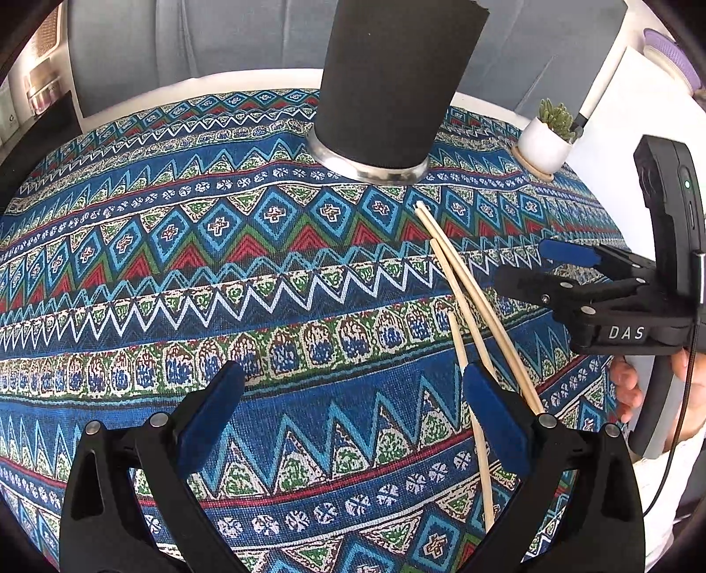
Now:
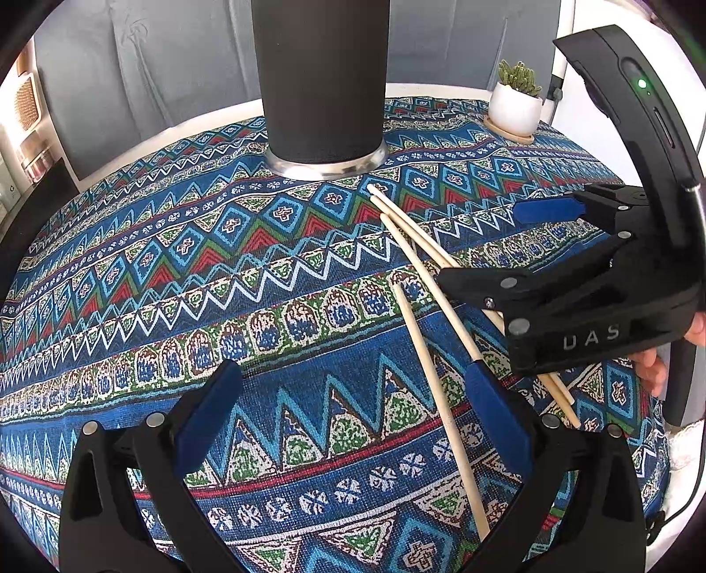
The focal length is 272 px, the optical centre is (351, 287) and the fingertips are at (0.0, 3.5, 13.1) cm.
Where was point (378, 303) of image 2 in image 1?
[422, 328]
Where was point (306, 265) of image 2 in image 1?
[357, 277]
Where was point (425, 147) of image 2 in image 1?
[462, 168]
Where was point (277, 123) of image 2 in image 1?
[333, 109]
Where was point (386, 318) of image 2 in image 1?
[427, 343]
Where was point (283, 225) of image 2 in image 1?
[331, 227]
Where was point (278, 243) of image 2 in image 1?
[327, 247]
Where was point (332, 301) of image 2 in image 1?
[382, 322]
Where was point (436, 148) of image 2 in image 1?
[471, 171]
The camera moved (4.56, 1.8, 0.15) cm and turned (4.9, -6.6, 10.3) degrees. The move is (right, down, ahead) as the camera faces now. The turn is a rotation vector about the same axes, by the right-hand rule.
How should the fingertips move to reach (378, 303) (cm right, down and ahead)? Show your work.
In image 1: (422, 328)
Lens distortion: small
Corrected for the turn = (422, 328) rotated by (-4.9, 6.6, -10.3) degrees = (467, 337)
Shift in x = 467 − 378 = 89 px
Pixels from centre = 467 − 351 = 116 px
Depth = (focal length × move right − pixels from centre × move ahead) ÷ shift = (272 × 4.56 − 116 × 0.15) ÷ 89 = (1240.32 − 17.4) ÷ 89 = 1222.92 ÷ 89 = 13.7 cm
Right of the camera = (x − centre x) × depth ÷ focal length = (378 − 351) × 13.7 ÷ 272 = 1.4 cm
Down from the camera = (y − centre y) × depth ÷ focal length = (303 − 287) × 13.7 ÷ 272 = 0.8 cm
From the fingertips = (right, down, depth) − fingertips = (1.4, 0.8, 13.7) − (0.0, 3.5, 13.1) = (1.4, -2.7, 0.6) cm
Would the fingertips close on that exact spot? no
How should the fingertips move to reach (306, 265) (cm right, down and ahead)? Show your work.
In image 1: (357, 277)
Lens distortion: small
Corrected for the turn = (357, 277) rotated by (-4.9, 6.6, -10.3) degrees = (389, 296)
Shift in x = 389 − 306 = 83 px
Pixels from centre = 389 − 351 = 38 px
Depth = (focal length × move right − pixels from centre × move ahead) ÷ shift = (272 × 4.56 − 38 × 0.15) ÷ 83 = (1240.32 − 5.7) ÷ 83 = 1234.62 ÷ 83 = 14.9 cm
Right of the camera = (x − centre x) × depth ÷ focal length = (306 − 351) × 14.9 ÷ 272 = -2.5 cm
Down from the camera = (y − centre y) × depth ÷ focal length = (265 − 287) × 14.9 ÷ 272 = -1.2 cm
From the fingertips = (right, down, depth) − fingertips = (-2.5, -1.2, 14.9) − (0.0, 3.5, 13.1) = (-2.5, -4.7, 1.8) cm
Would the fingertips close on that exact spot? no
